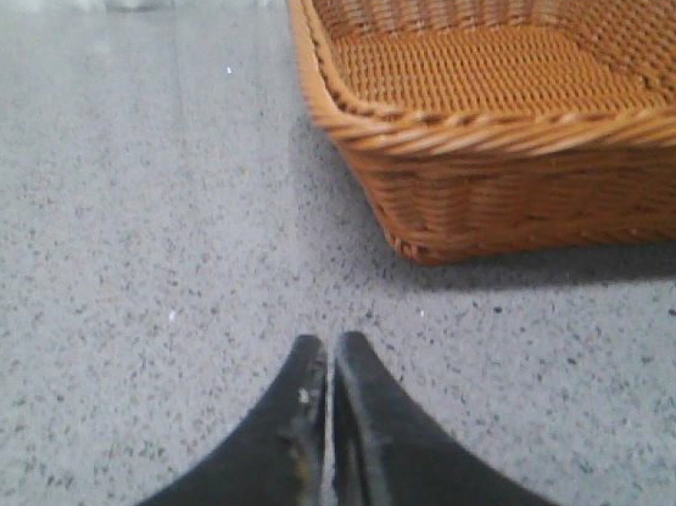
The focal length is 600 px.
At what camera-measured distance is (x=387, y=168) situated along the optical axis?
0.185 m

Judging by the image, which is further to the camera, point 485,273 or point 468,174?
point 485,273

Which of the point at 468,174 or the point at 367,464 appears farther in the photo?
the point at 468,174

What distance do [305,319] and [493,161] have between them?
3.23 inches

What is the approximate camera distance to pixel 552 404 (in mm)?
177

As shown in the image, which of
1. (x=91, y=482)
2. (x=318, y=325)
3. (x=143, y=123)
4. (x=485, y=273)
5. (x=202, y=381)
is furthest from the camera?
(x=143, y=123)

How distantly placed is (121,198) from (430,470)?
0.241m

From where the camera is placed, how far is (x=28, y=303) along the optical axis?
0.216 metres

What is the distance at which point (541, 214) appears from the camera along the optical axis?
0.212 meters

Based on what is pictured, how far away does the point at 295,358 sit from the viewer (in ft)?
0.326

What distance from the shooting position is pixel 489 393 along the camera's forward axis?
0.181 meters

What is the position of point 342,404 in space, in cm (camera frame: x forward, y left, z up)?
(9.5, -0.1, -2.4)

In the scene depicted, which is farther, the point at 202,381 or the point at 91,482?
the point at 202,381

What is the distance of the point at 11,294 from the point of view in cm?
22.0

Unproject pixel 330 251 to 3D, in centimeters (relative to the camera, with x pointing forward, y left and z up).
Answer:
(24.2, 0.3, 0.1)

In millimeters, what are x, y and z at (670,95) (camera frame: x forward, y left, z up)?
(333, -182, 86)

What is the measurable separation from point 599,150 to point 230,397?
0.131m

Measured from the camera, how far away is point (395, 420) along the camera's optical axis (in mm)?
81

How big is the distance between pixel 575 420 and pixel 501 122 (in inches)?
3.44

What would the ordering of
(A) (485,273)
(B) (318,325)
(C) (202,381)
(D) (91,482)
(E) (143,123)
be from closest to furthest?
(D) (91,482)
(C) (202,381)
(B) (318,325)
(A) (485,273)
(E) (143,123)

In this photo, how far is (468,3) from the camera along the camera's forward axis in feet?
1.492

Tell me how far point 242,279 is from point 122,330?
0.047 metres
